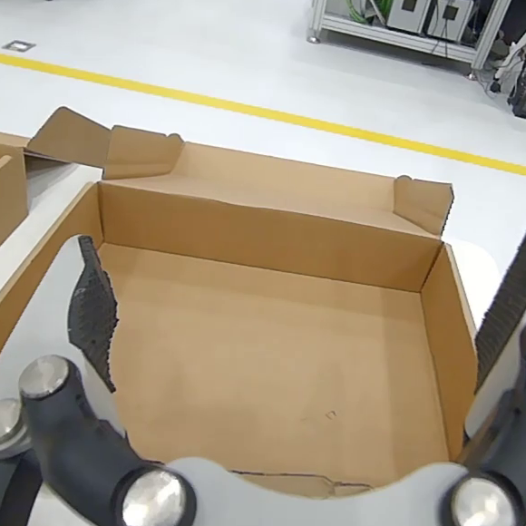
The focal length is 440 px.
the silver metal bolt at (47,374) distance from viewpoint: 78mm
